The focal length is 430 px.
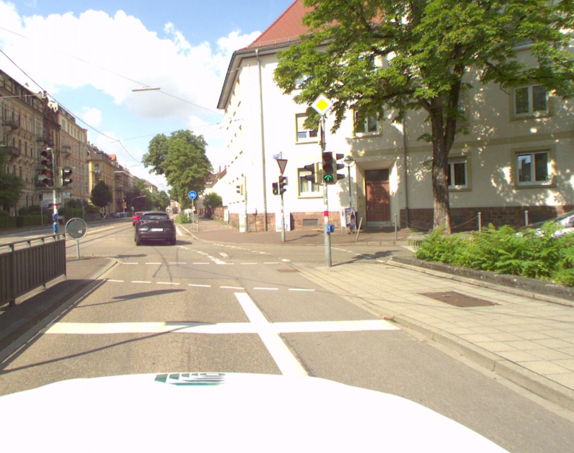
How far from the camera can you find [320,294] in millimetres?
8233

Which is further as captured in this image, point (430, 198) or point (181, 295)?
point (430, 198)

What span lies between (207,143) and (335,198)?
43.4m

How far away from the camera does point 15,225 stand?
40.0 metres

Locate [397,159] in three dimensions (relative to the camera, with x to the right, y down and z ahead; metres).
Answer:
(5.23, -3.39, 23.75)

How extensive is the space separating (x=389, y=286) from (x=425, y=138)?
52.4 feet

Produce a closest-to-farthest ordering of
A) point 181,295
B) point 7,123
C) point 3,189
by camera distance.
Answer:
point 181,295, point 3,189, point 7,123

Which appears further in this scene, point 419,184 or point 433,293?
point 419,184

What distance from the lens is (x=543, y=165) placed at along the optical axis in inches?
878

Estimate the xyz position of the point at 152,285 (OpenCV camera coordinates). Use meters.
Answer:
(-2.81, 1.22, 8.65)

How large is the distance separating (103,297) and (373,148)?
62.6 feet

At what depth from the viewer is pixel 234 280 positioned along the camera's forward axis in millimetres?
9904

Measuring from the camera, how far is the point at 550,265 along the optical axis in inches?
334

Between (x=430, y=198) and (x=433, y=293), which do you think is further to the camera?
(x=430, y=198)

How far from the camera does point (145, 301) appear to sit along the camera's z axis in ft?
22.9

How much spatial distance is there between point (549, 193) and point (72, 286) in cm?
2068

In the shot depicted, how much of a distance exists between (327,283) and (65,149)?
247ft

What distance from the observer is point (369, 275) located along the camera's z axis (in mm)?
10434

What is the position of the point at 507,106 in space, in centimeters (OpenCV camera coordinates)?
(941, -535, 2213)

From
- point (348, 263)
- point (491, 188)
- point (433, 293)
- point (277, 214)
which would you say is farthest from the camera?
point (277, 214)

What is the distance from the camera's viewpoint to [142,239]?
688 inches

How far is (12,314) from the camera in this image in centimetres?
534

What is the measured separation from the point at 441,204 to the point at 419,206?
12.2ft
